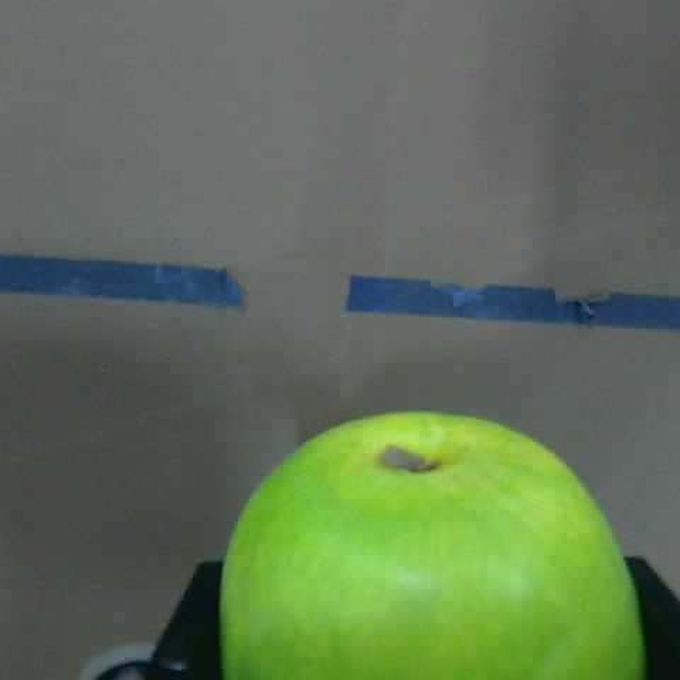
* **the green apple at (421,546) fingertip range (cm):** 3.4
